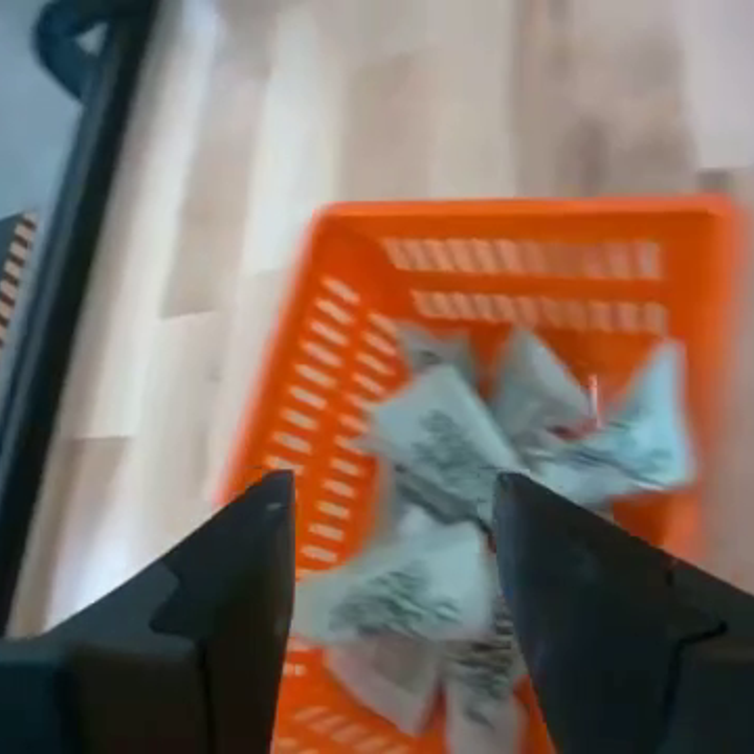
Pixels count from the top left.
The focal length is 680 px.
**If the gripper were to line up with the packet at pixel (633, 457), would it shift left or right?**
right

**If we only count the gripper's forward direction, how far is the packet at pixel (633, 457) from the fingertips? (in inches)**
roughly 1.3 inches

